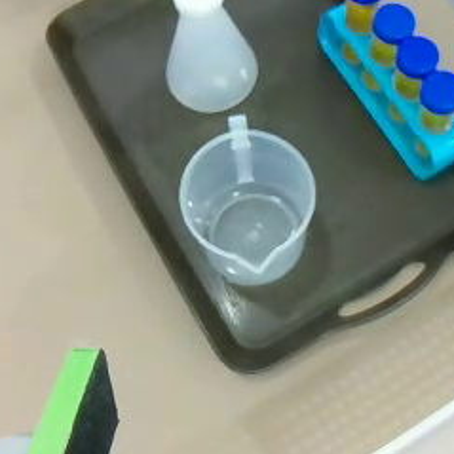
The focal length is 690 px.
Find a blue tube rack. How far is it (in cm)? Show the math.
Location: (426, 151)
Opposite edges: (334, 8), (451, 165)
Apparent size = √((451 − 334)² + (165 − 8)²) = 196 px
Real size ≈ 17.4 cm
Depth = focal length × real size / apparent size = 690 × 17.4 / 196 = 61.3 cm
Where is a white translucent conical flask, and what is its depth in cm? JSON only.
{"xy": [211, 63], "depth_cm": 57.7}
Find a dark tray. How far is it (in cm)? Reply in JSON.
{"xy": [384, 227], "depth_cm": 59.2}
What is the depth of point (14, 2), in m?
0.684
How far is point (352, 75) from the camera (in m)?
0.634
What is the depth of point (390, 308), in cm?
53.0
